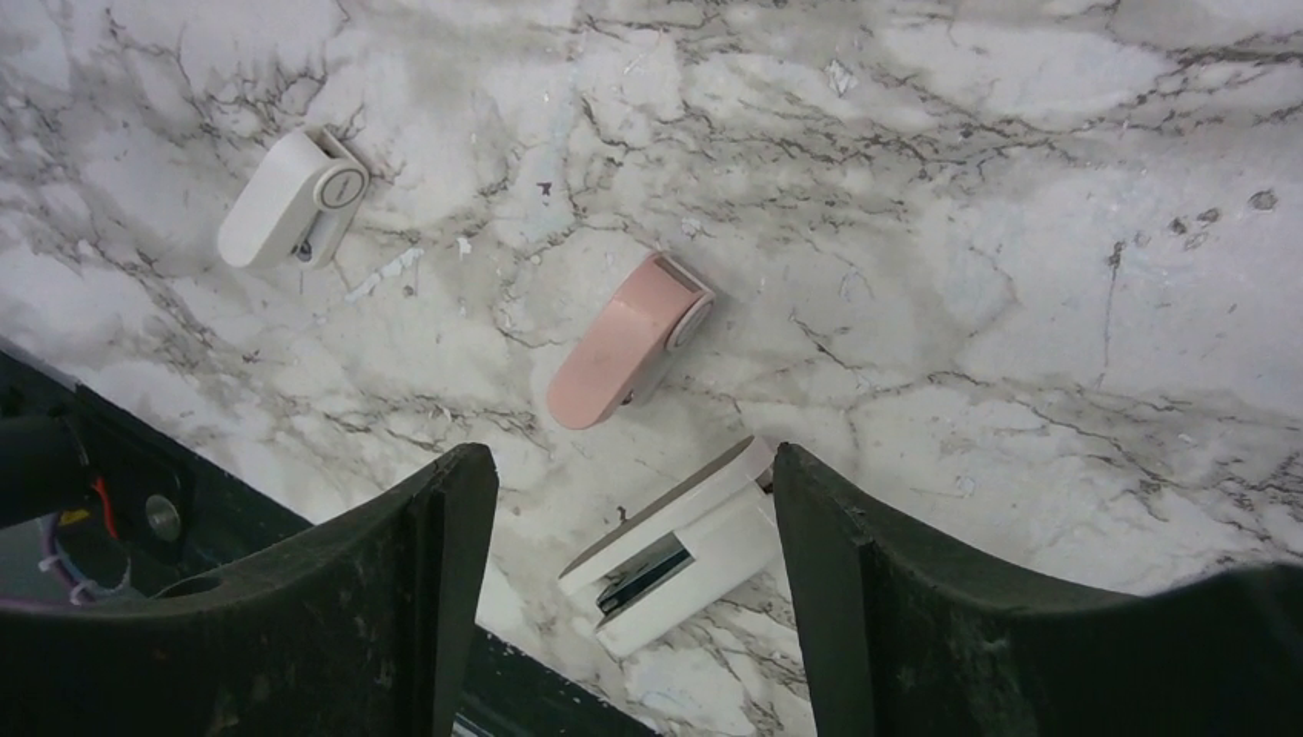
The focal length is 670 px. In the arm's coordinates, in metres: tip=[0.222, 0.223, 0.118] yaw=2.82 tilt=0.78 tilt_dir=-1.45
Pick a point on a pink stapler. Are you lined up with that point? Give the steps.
Pink stapler: pixel (658, 307)
Where the gripper would land if lowered vertically: (755, 374)
Gap right in the image ≈ -0.025 m
Gap up in the image ≈ 0.027 m
Image right, in the arm's axes = (cos(yaw), sin(yaw)) = (cos(2.82), sin(2.82)) = (-0.949, 0.316)
Image up, in the arm's axes = (-sin(yaw), cos(yaw)) = (-0.316, -0.949)
Move = gap right × image right + gap up × image up = -0.025 × (-0.949, 0.316) + 0.027 × (-0.316, -0.949) = (0.015, -0.034) m
Goal = tip + move = (0.222, 0.223) + (0.015, -0.034) = (0.237, 0.189) m
Distance to move = √(0.015² + (-0.034)²) = 0.037 m
Lined up (within 0.02 m)? 0.037 ≥ 0.02, so no
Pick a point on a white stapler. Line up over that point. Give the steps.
White stapler: pixel (286, 221)
Where the gripper would land if lowered vertically: (755, 374)
Gap right in the image ≈ -0.189 m
Gap up in the image ≈ 0.058 m
Image right, in the arm's axes = (cos(yaw), sin(yaw)) = (cos(2.82), sin(2.82)) = (-0.949, 0.316)
Image up, in the arm's axes = (-sin(yaw), cos(yaw)) = (-0.316, -0.949)
Move = gap right × image right + gap up × image up = -0.189 × (-0.949, 0.316) + 0.058 × (-0.316, -0.949) = (0.161, -0.115) m
Goal = tip + move = (0.222, 0.223) + (0.161, -0.115) = (0.383, 0.108) m
Distance to move = √(0.161² + (-0.115)²) = 0.198 m
Lined up before the move (within 0.02 m)? 0.198 ≥ 0.02, so no
